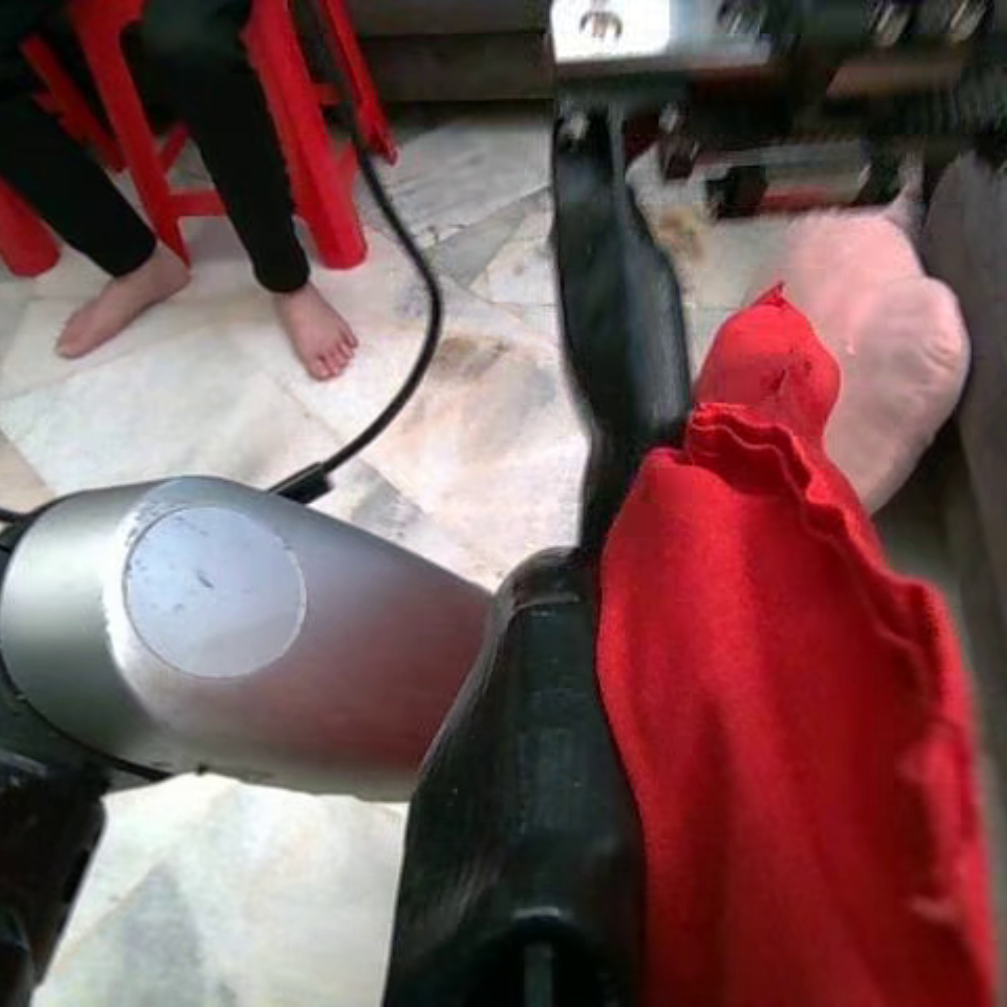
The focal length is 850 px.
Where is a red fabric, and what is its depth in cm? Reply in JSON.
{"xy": [783, 680], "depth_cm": 6.4}
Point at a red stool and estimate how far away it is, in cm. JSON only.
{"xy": [271, 36], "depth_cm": 106.8}
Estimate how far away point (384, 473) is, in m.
1.08
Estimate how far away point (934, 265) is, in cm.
82.9
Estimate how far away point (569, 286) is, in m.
0.12
